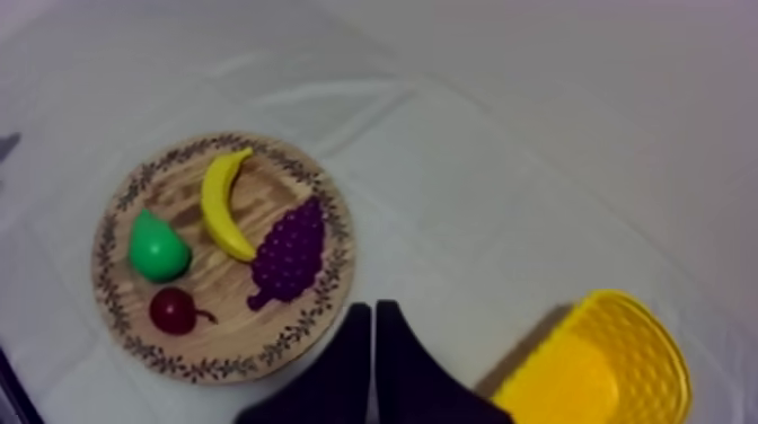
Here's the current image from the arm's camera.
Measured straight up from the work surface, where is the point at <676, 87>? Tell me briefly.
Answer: It's 18.7 centimeters up.
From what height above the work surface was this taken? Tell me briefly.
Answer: It's 44.1 centimeters up.
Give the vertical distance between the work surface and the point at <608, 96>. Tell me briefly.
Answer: It's 11.9 centimeters up.
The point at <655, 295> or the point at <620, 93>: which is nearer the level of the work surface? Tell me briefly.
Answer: It's the point at <655, 295>.
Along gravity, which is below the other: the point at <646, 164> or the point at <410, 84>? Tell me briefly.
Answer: The point at <410, 84> is lower.
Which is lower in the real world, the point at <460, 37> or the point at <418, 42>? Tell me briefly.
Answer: It's the point at <418, 42>.
